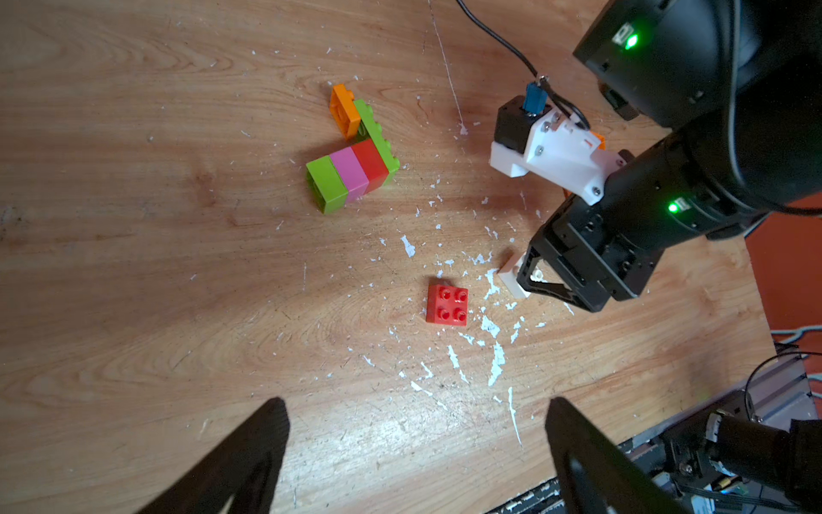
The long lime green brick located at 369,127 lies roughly 210 mm from the fingertips.
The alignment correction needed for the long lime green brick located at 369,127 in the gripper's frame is 38 mm to the left and 64 mm up.
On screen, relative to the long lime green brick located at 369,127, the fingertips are lower.
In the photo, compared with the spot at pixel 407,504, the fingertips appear higher.
